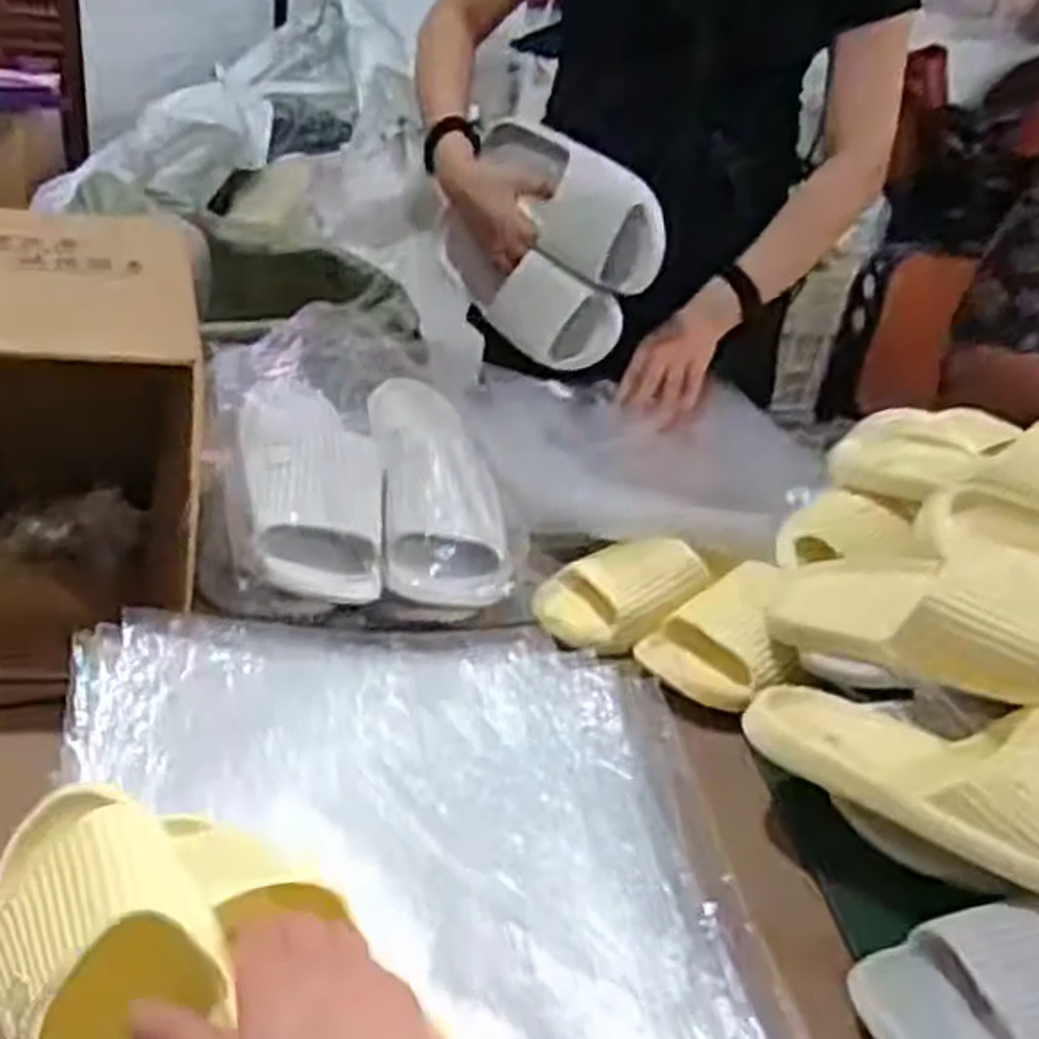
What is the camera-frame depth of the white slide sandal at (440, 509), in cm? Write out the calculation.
Opposite edges: (421, 381), (444, 610)
Physical span parallel to the image plane ≈ 18.8 cm
Span in pixels = √((444 - 421)² + (610 - 381)²) = 230 px
Focal length ≈ 1060 px
Depth = focal length · physical span / span in pixels = 1060 · 18.8 / 230 = 86.6 cm
